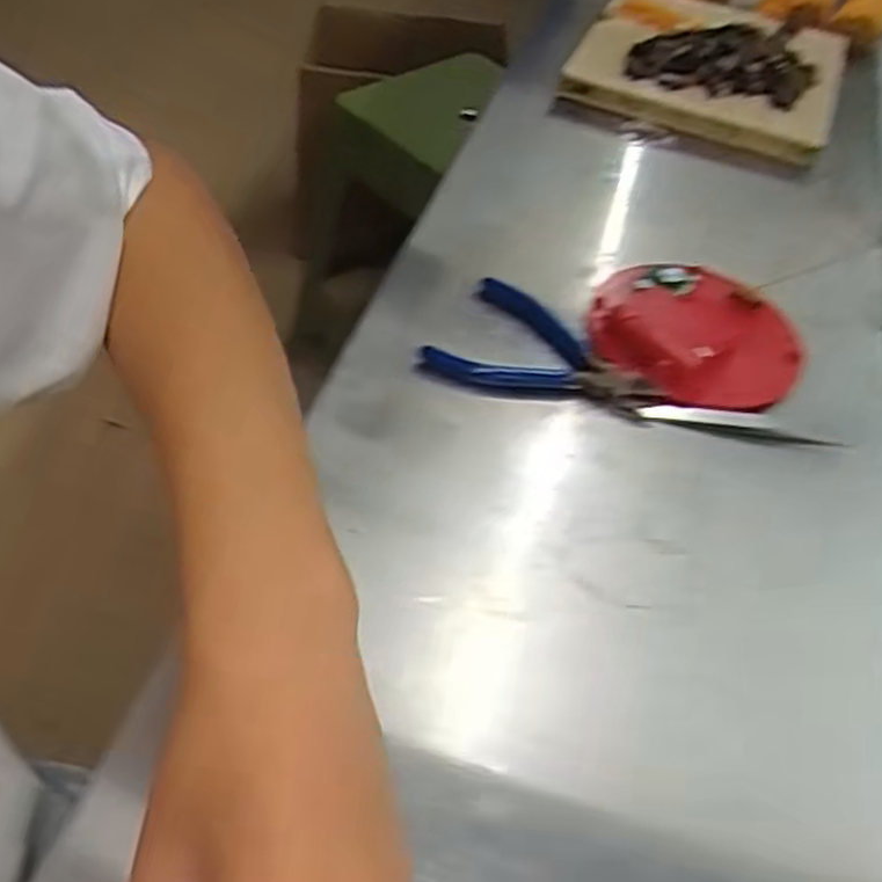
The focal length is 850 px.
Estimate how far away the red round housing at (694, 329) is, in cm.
48.9
